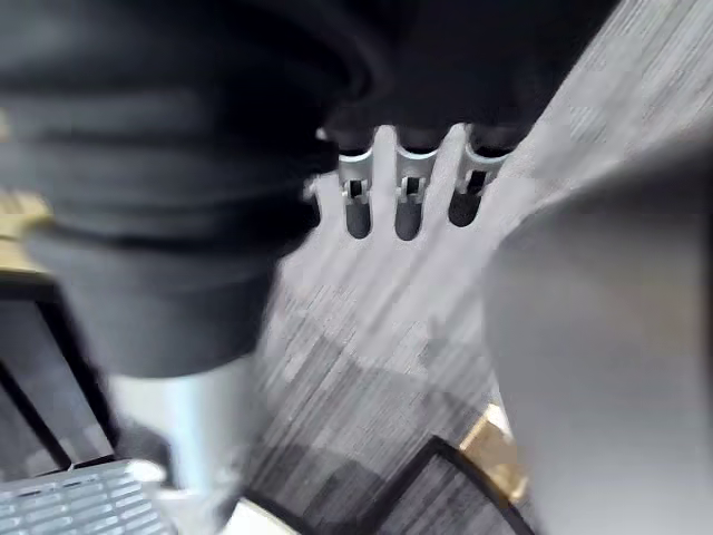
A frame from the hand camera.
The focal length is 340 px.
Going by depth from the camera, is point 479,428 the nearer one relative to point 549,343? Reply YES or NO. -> NO
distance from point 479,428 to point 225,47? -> 748 mm
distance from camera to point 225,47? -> 62 mm
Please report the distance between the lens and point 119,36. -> 56 mm
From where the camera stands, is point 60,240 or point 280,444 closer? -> point 60,240
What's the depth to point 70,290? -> 88 mm
